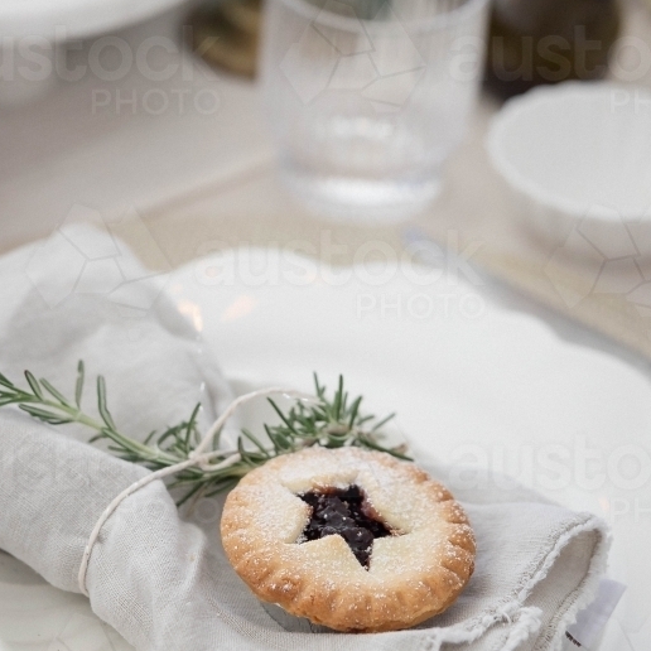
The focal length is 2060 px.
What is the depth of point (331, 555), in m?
0.500
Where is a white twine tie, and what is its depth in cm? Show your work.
Location: (192, 461)
Endpoints: (78, 569), (290, 387)
Size in the image = √((290 − 78)² + (569 − 387)²) = 279 px
Physical size ≈ 7.3 cm
Distance = focal length × physical size / size in the image = 2060 × 7.3 / 279 = 53.9 cm
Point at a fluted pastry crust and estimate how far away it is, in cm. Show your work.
Location: (329, 562)
Endpoints: (223, 519), (473, 564)
Size in the image = √((473 − 223)² + (564 − 519)²) = 254 px
Physical size ≈ 6.2 cm
Distance = focal length × physical size / size in the image = 2060 × 6.2 / 254 = 50.3 cm
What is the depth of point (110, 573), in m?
0.510
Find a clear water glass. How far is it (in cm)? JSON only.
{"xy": [372, 61], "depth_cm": 70.8}
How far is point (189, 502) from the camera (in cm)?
54.4
